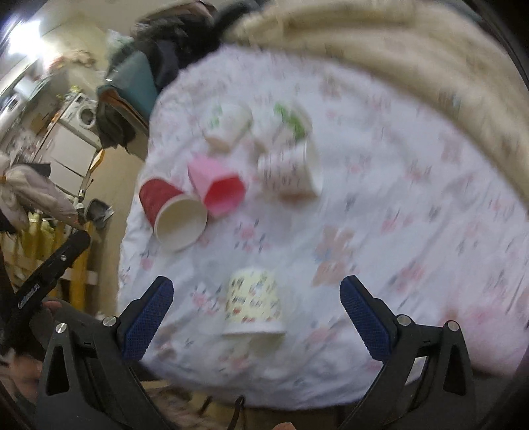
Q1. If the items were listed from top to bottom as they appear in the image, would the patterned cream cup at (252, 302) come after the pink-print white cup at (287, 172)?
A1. yes

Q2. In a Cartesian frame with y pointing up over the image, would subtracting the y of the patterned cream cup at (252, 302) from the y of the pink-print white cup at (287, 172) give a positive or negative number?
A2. positive

